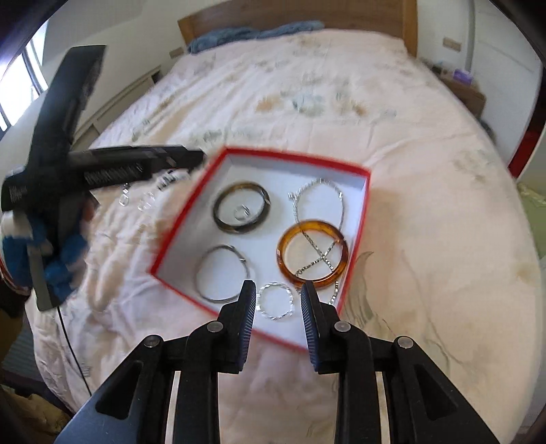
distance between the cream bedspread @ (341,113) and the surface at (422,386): 43 cm
